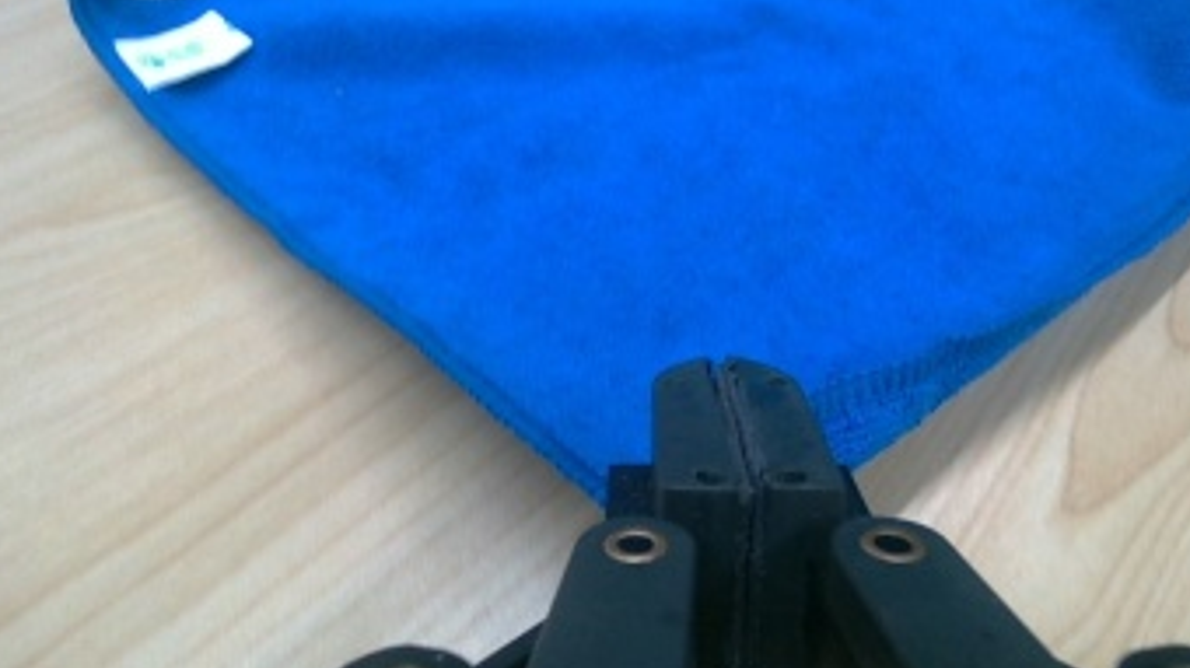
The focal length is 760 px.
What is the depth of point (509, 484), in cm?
15.9
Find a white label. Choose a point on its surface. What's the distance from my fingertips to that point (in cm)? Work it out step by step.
Where the fingertips would meet: at (706, 431), depth ≈ 11.4 cm
White label: at (169, 57), depth ≈ 23.0 cm
Ahead = object depth − fingertip depth = 23.0 − 11.4 = 11.6 cm
Right of the fingertips ≈ -15.3 cm
Down from the fingertips ≈ -10.6 cm
Straight-line distance = √(ahead² + right² + down²) = √(11.6² + (-15.3)² + (-10.6)²) = 21.9 cm
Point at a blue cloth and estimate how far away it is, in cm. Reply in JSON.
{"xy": [631, 166], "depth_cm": 20.6}
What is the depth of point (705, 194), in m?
0.20
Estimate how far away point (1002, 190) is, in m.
0.20
